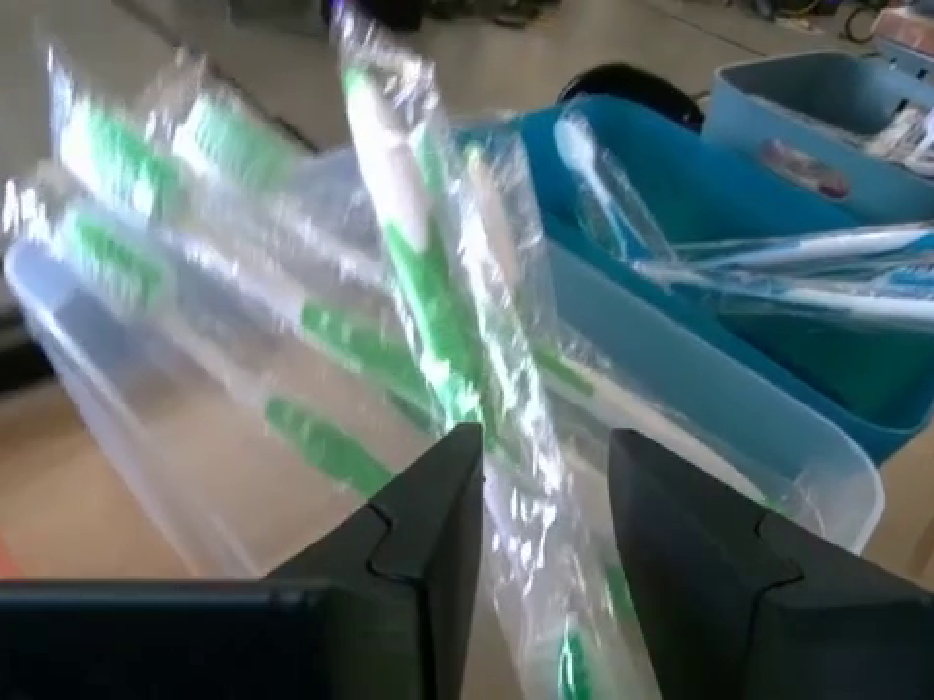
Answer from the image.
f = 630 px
how much do we shift the wrist sideways to center the fingers on the wrapped green toothbrush located at [417, 292]
[cm] Digits only. Positive means right.

-2.7

How far ahead, along the approach direction, is the wrapped green toothbrush located at [417, 292] from the gripper fingers in cm? Digits only.

5.1

To center the gripper's aim on the wrapped green toothbrush located at [417, 292], which vertical direction in the camera picture?

up

